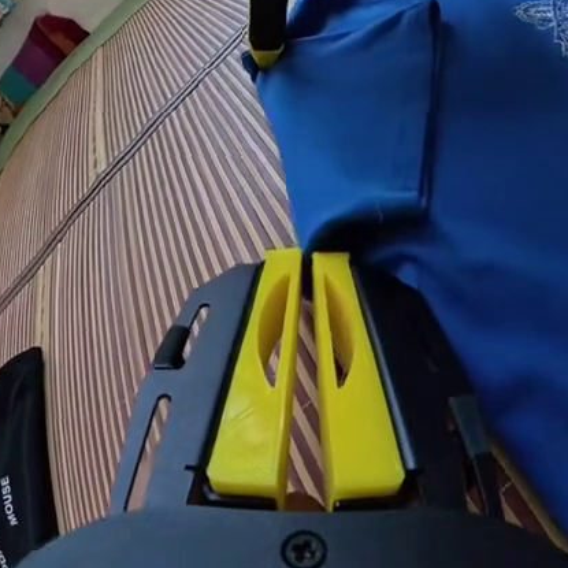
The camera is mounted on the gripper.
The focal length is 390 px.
(1) Quick check: how far is the spot at pixel [104, 336] from the spot at pixel [118, 37], in cm? Digits only.
Solution: 110.1
(2) Of the spot at pixel [449, 125] and the spot at pixel [118, 37], which sits deeper in the scene?
Solution: spot at pixel [118, 37]
(3) Estimate depth: the spot at pixel [548, 196]. Give it in cm. Digits only.
Solution: 17.8
(4) distance from camera to the spot at pixel [153, 259], in cm? Digits only.
Solution: 37.5
(5) quick q: the spot at pixel [178, 263] under 14 cm from the cam?
Solution: no
(6) Is the spot at pixel [30, 111] more in the foreground than the spot at pixel [104, 336]?
Solution: no
